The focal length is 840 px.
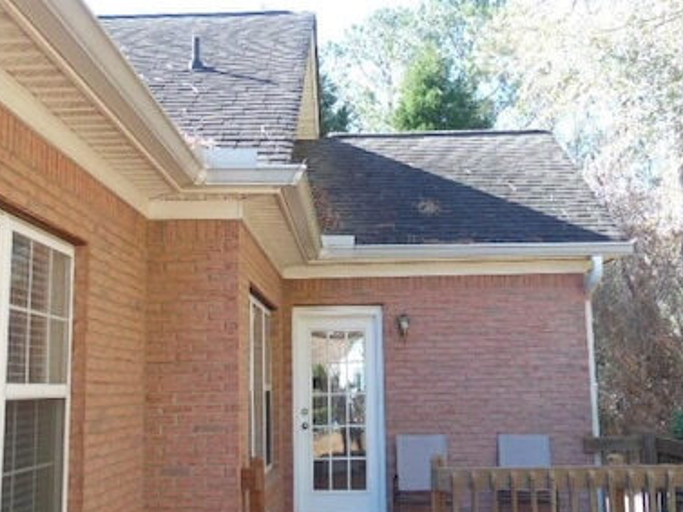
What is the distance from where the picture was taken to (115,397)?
16.3 feet

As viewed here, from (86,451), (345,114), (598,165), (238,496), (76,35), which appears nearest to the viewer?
(76,35)

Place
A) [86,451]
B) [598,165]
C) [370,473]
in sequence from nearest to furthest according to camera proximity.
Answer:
1. [86,451]
2. [370,473]
3. [598,165]

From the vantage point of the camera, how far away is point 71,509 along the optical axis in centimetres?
437

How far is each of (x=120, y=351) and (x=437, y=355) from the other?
4.54m

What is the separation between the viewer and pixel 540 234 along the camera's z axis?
9.07m

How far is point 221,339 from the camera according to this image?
5.50 metres

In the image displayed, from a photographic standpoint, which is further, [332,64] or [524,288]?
[332,64]

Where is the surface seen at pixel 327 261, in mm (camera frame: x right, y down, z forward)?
(-154, 58, 8811)

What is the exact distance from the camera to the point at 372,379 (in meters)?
8.97

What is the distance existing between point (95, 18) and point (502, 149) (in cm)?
909

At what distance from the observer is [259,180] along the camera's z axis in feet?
16.6

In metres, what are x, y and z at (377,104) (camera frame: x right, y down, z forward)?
(1.16, -4.89, 27.06)

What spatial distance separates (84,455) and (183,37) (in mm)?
5908

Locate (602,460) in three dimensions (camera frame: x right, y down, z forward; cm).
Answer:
(263, 207, 853)

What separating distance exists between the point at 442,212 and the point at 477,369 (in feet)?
6.20

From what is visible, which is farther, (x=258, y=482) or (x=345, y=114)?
(x=345, y=114)

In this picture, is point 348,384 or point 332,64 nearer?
point 348,384

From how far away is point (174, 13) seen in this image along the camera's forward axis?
10160 millimetres

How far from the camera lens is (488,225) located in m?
9.31

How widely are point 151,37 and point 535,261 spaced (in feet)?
15.9

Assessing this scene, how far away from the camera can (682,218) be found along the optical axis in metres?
9.85

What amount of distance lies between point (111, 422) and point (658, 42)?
508 centimetres
